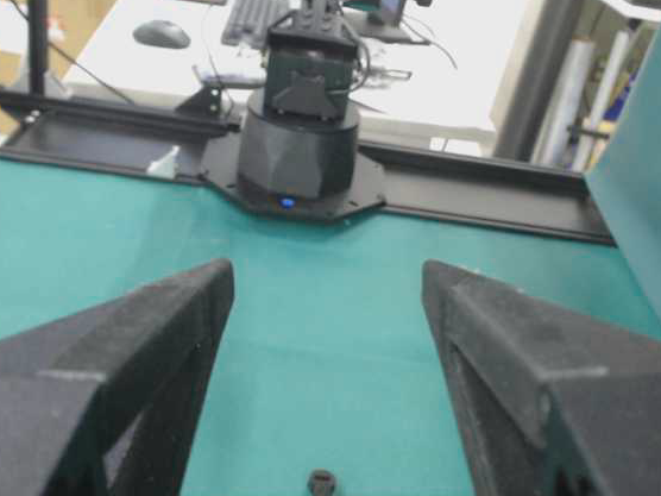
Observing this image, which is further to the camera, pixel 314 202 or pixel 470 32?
pixel 470 32

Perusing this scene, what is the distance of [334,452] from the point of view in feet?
1.69

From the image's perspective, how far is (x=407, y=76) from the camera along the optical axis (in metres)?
1.37

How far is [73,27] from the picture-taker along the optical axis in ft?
7.17

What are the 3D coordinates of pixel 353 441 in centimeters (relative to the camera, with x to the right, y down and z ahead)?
(1.6, 13.2, 52.6)

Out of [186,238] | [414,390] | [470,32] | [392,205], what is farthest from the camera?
[470,32]

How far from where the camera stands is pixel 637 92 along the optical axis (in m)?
0.92

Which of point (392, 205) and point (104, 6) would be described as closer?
point (392, 205)

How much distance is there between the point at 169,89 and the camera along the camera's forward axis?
3.769 ft

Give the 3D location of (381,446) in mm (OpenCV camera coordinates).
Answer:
(35, 136, 527)

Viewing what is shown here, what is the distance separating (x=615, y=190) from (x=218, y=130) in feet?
1.58

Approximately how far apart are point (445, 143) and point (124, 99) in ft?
1.62

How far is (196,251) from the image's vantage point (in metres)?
0.70

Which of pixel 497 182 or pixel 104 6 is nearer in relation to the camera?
pixel 497 182

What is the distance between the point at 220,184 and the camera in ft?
2.56

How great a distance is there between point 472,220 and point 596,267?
0.14 metres

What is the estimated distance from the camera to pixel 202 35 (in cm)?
141.2

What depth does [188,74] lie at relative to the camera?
122.2cm

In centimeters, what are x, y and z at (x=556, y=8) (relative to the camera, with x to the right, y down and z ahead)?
(81.3, -85.9, 276.4)

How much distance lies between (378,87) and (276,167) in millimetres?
582

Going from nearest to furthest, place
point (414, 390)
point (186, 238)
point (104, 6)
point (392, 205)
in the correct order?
1. point (414, 390)
2. point (186, 238)
3. point (392, 205)
4. point (104, 6)

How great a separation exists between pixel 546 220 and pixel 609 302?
149mm

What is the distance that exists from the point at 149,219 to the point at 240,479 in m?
0.33
